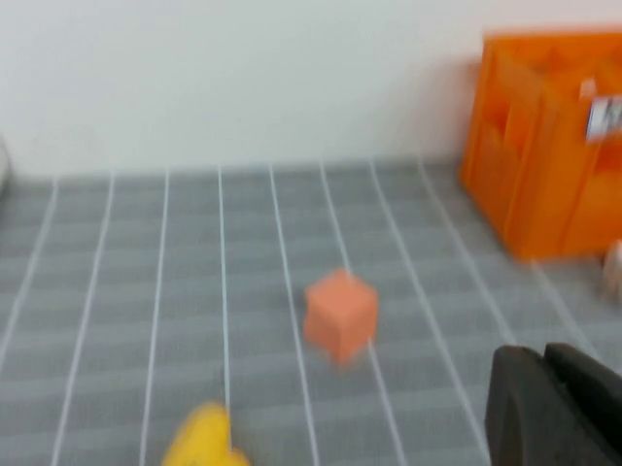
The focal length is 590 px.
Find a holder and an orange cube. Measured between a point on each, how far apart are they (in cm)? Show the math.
Holder: at (545, 145), depth ≈ 42.2 cm
Orange cube: at (340, 313), depth ≈ 37.9 cm
Difference in the image plane ≈ 18.8 cm
Depth difference = 42.2 - 37.9 = 4.3 cm
Distance = √(difference in the image plane² + depth difference²) = √(18.8² + 4.3²) = 19.3 cm
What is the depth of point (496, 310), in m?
0.44
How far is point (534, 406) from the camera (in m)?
0.09
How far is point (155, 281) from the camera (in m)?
0.46
